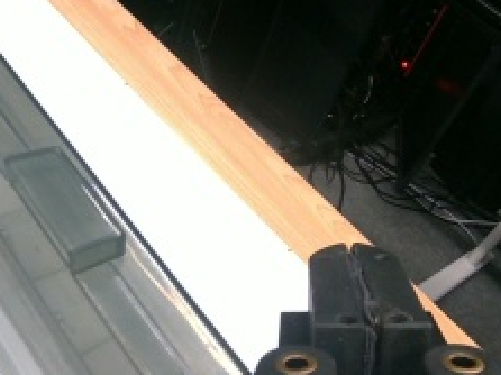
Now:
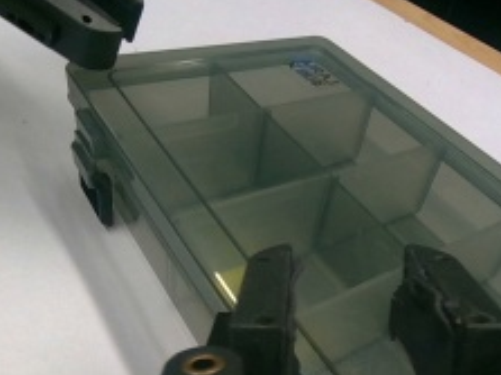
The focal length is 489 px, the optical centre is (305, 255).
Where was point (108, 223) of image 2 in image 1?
out of view
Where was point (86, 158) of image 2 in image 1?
out of view
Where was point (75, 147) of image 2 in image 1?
out of view
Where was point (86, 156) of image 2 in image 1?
out of view
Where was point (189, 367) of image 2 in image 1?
on the gripper
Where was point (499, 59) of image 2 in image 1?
[238, 131]
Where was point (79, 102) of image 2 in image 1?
out of view
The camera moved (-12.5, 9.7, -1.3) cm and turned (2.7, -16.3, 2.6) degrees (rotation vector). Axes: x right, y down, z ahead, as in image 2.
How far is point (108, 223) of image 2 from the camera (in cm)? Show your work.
Match in image 1: out of view, so can't triangulate
Depth ≈ 19.5 cm
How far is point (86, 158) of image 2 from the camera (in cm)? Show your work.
Match in image 1: out of view, so can't triangulate
Depth ≈ 18.2 cm
